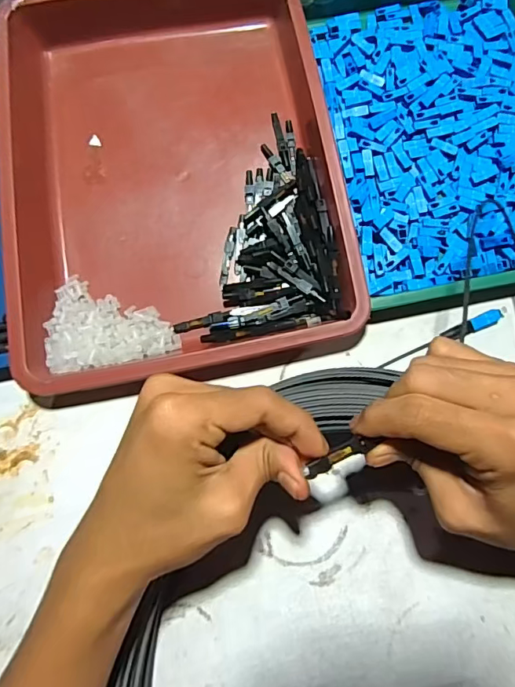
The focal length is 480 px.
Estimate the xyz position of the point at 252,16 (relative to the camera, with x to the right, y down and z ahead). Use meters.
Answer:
(-0.006, -0.316, 0.420)

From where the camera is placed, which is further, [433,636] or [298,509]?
[298,509]

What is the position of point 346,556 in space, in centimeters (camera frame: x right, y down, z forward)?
(5.9, 13.0, 33.0)

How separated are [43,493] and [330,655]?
0.710 feet

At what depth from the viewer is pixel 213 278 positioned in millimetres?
417

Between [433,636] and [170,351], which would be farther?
[170,351]

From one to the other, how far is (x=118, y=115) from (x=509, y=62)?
37.6 centimetres

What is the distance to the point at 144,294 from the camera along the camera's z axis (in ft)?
1.40

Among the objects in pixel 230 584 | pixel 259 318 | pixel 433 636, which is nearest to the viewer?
pixel 433 636

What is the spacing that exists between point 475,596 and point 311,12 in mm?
488

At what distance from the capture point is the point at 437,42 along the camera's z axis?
40.8 centimetres

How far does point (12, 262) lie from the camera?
1.253 feet

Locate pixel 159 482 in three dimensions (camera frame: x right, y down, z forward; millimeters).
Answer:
(-40, 56, 226)

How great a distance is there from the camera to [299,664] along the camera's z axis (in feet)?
1.01

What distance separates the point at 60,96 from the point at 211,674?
46.1cm

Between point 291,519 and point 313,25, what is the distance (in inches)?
17.23

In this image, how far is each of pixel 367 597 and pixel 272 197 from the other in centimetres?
30.2

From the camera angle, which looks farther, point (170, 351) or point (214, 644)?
point (170, 351)

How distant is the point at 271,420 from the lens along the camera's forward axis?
23.6cm

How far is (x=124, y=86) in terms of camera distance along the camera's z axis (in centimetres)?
43.9

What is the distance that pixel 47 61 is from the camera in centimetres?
44.0

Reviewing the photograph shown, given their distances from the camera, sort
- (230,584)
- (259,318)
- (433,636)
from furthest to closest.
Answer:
(259,318) > (230,584) > (433,636)

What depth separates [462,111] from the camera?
405 millimetres
